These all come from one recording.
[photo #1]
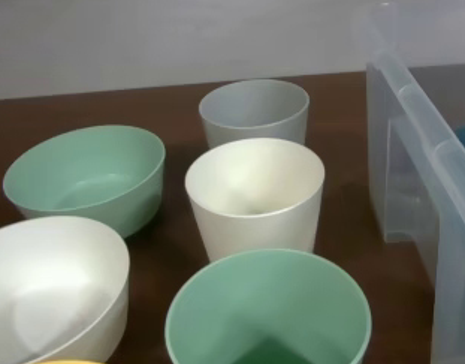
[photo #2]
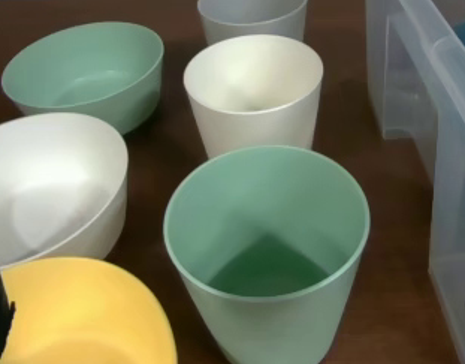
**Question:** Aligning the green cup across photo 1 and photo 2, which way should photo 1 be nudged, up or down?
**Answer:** up

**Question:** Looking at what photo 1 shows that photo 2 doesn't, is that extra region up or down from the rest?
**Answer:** up

